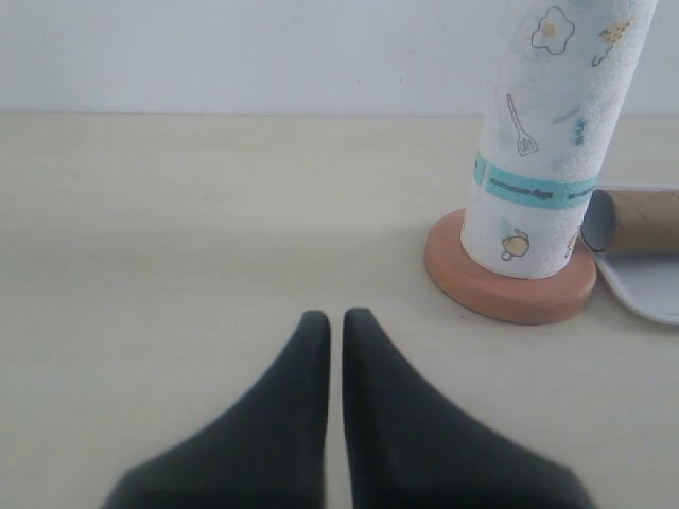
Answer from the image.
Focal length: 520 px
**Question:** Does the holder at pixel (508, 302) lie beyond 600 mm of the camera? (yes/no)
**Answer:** no

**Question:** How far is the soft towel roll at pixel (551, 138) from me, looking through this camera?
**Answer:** 315 mm

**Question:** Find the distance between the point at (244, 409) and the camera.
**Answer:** 75 mm

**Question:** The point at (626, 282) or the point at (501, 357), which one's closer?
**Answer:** the point at (501, 357)

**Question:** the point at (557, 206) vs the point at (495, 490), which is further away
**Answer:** the point at (557, 206)

